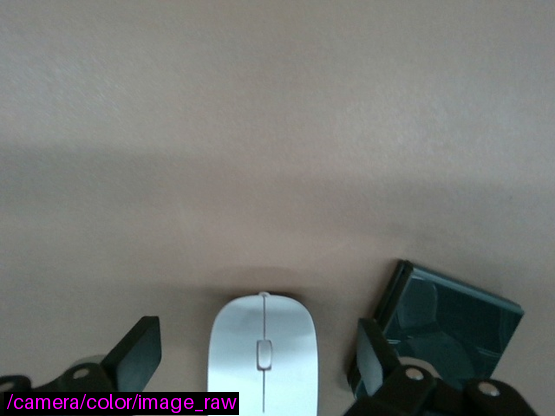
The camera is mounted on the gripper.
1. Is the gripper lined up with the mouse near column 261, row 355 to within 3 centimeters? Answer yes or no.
Yes
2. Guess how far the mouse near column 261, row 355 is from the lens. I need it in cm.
16.8
